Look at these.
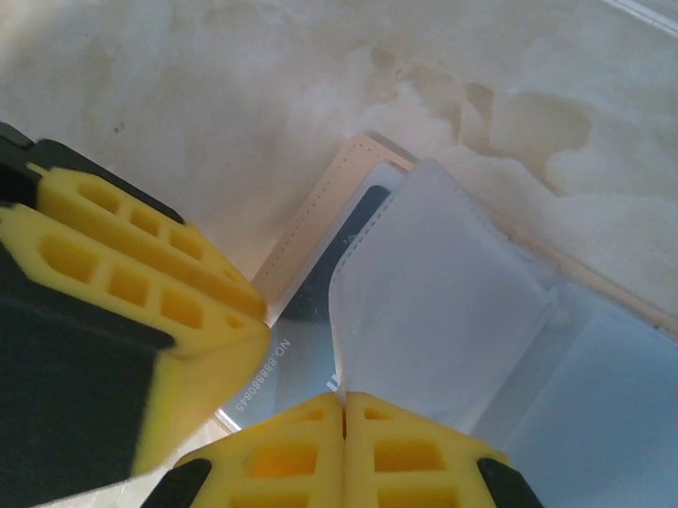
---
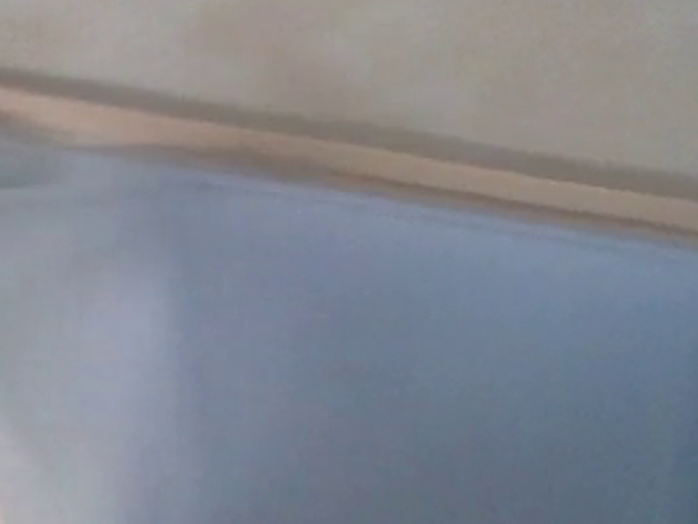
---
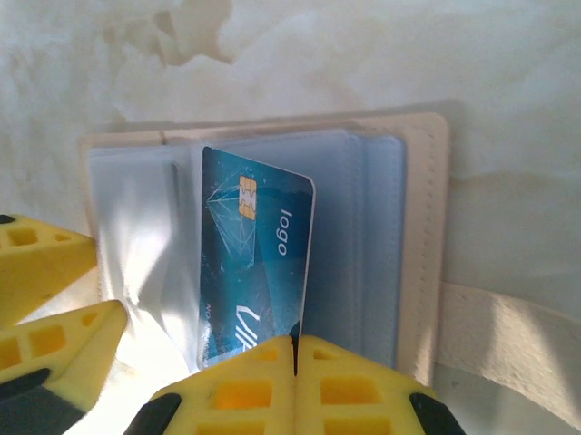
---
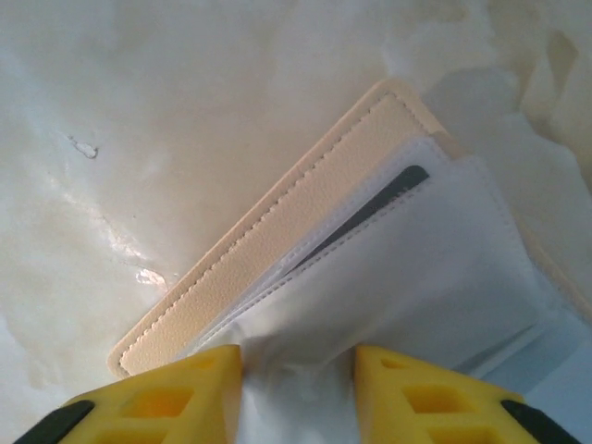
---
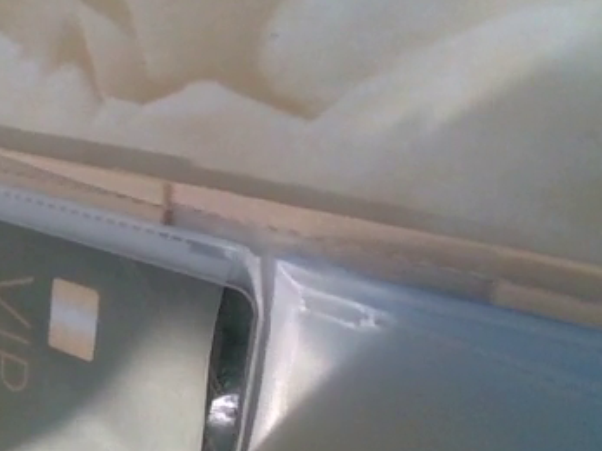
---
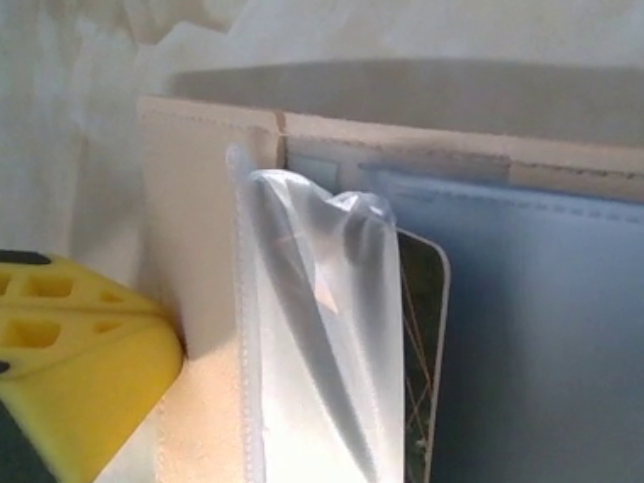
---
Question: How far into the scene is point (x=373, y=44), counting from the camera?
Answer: 12.1 centimetres

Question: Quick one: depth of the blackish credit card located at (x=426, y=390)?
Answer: 10.4 centimetres

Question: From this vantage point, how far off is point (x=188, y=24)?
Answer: 15.8 centimetres

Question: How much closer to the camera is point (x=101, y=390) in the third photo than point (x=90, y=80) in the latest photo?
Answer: 5.1 centimetres

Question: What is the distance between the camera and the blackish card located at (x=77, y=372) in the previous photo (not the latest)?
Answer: 10.3 centimetres

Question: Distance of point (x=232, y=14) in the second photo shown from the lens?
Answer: 11.4 centimetres

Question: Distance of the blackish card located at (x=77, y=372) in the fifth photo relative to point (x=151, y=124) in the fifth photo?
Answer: 4.1 centimetres

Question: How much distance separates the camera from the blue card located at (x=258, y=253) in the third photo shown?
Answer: 10.2 centimetres

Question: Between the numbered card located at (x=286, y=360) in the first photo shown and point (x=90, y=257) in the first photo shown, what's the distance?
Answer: 6.8 centimetres

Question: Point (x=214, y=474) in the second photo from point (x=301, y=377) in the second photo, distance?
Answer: 1.3 centimetres

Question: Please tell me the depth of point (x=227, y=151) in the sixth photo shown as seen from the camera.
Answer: 14.8 centimetres

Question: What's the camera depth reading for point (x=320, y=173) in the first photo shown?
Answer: 14.5 centimetres

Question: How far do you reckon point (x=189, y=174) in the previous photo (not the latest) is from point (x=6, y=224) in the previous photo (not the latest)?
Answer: 3.7 centimetres

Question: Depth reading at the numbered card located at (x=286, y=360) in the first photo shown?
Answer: 13.0 centimetres

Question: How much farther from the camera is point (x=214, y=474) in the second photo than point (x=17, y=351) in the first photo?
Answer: 4.1 centimetres

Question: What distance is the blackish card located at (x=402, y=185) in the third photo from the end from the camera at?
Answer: 8.3 centimetres

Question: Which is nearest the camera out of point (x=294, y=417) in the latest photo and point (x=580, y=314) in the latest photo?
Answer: point (x=580, y=314) in the latest photo

